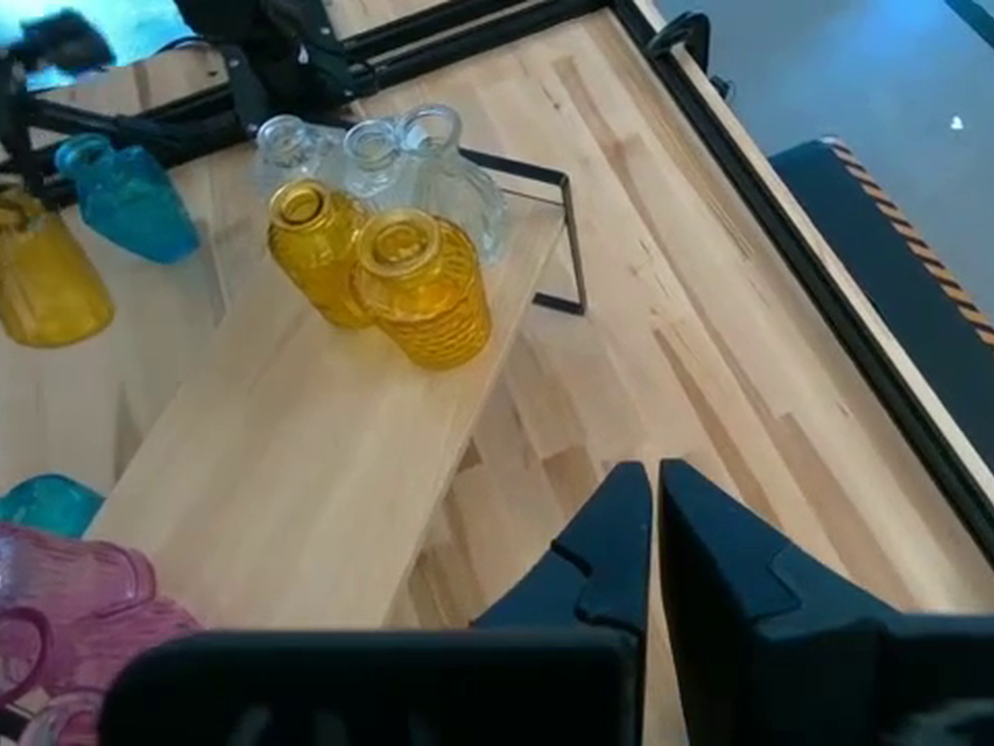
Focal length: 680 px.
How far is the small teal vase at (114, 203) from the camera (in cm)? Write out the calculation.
Actual size ≈ 7.6 cm
Edge pixels: (86, 218), (167, 176)
Apparent size = √((167 − 86)² + (218 − 176)²) = 91 px
Distance = focal length × actual size ÷ apparent size = 680 × 7.6 ÷ 91 = 56.8 cm
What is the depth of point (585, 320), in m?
0.61
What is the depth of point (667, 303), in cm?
60.6
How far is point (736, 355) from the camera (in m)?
0.58
